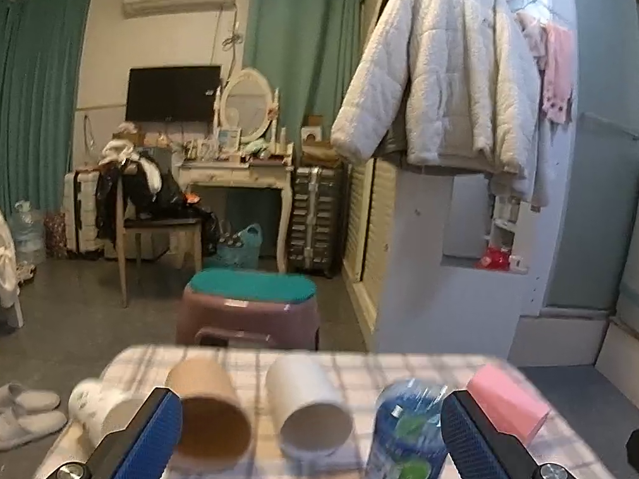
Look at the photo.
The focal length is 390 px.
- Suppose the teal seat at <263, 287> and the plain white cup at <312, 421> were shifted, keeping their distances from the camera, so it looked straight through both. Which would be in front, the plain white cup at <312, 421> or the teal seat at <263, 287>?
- The plain white cup.
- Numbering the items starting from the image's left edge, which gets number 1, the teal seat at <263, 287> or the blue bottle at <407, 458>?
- The teal seat.
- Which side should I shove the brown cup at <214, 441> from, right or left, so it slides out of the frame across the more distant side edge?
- Left.
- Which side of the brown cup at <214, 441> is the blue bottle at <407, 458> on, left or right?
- Right.
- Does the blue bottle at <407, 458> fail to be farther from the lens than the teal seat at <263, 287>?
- Yes.
